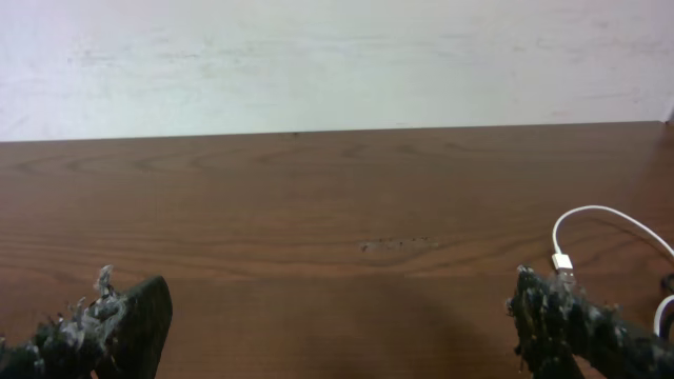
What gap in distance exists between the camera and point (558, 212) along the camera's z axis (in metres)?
0.388

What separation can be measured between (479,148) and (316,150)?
255 mm

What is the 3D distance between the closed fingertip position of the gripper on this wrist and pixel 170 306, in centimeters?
4.6

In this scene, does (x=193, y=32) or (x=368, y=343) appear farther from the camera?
(x=193, y=32)

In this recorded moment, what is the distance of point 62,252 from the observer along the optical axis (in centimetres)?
37.4

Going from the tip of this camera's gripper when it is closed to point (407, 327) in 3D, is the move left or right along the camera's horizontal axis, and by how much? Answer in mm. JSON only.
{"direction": "right", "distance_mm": 59}

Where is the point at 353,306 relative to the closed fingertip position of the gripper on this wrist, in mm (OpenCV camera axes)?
(17, 68, 199)

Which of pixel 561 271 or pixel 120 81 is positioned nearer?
pixel 561 271

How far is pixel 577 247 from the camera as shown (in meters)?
0.338

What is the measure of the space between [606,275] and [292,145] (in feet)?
1.434

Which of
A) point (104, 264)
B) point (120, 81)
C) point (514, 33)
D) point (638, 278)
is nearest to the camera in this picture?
point (638, 278)

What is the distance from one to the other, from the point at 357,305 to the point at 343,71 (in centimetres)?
38.6

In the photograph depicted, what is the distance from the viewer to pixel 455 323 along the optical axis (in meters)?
0.275

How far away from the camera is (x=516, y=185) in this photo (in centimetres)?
43.6

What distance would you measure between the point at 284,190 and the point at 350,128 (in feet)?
0.660

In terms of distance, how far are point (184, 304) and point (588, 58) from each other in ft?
2.144

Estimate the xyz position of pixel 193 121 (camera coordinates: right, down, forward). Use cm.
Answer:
(-25.1, -11.9, 60.8)

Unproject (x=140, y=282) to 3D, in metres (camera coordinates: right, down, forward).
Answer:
(-0.188, 0.092, 0.330)

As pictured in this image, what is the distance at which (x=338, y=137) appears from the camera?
1.927 ft

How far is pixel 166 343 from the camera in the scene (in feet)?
0.895

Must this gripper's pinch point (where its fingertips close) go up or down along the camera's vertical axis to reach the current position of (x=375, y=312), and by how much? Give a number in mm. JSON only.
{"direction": "down", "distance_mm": 70}

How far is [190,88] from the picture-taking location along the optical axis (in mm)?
577

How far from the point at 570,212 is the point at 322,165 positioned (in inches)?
12.46

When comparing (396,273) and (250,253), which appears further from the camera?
(250,253)

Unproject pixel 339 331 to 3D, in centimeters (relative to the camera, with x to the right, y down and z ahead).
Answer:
(0.5, 11.5, 27.5)

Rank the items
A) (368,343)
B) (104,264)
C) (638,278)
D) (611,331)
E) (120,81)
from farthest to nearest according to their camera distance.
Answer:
(120,81) > (104,264) > (638,278) > (368,343) > (611,331)

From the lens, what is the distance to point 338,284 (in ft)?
1.035
